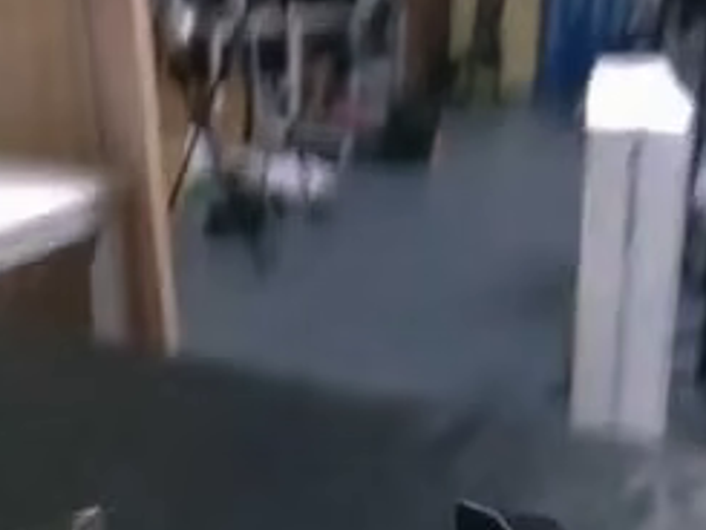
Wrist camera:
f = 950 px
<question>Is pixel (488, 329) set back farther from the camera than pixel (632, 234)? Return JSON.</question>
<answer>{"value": true}</answer>
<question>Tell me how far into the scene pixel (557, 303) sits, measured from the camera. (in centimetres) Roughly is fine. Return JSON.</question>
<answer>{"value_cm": 258}</answer>
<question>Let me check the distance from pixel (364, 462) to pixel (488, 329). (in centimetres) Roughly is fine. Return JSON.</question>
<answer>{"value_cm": 201}</answer>
